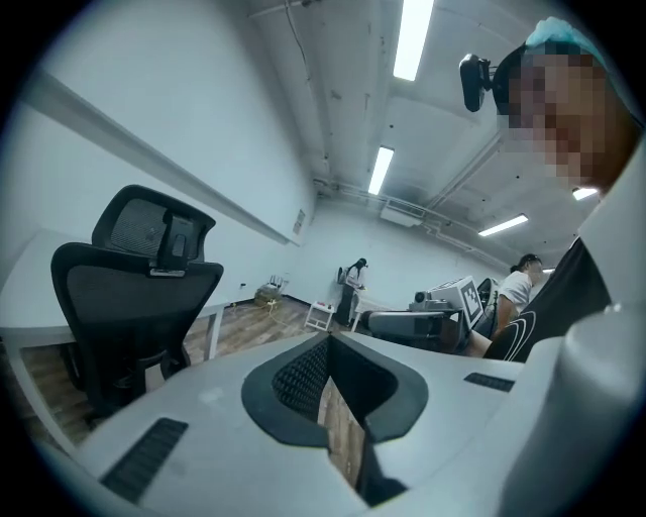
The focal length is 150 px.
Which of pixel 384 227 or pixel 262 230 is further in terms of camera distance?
pixel 384 227

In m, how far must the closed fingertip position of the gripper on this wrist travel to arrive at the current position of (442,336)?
0.137

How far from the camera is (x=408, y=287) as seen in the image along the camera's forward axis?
11.106 ft

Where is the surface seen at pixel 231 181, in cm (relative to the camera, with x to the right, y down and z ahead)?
(-98.1, -80.5, 136.2)

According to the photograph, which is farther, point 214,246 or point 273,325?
point 273,325

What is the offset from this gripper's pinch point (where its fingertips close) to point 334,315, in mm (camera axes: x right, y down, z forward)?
(183, 1100, 2802)

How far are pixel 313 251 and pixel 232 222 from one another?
2.308 m

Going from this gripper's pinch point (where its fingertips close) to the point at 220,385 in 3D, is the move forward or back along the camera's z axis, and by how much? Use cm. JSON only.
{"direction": "back", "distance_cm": 6.4}

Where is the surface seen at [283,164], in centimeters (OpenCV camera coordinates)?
(-63.0, -141.1, 204.7)

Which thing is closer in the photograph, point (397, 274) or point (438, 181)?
point (438, 181)

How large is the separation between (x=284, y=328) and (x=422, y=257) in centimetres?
347.8

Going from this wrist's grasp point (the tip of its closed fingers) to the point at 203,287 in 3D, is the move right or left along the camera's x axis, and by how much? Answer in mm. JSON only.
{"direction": "left", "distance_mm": 417}

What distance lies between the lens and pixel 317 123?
1.795 meters

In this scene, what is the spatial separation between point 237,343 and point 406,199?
4098mm

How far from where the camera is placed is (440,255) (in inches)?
132.77

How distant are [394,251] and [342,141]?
104.74 inches

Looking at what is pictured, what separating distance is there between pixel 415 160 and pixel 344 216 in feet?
6.885

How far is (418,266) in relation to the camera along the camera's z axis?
3422mm

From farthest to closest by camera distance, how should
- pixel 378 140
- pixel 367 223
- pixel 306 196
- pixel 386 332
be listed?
1. pixel 367 223
2. pixel 306 196
3. pixel 378 140
4. pixel 386 332

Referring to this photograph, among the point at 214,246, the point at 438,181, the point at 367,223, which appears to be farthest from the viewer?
the point at 367,223

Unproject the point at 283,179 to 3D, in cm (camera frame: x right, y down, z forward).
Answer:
(-65.7, -123.3, 219.8)

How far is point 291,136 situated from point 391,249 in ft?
10.350

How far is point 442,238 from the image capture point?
3.207 meters

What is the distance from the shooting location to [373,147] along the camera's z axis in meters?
2.133

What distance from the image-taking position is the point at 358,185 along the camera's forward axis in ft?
10.632

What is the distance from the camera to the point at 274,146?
1.716 m

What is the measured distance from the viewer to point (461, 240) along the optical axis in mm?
3088
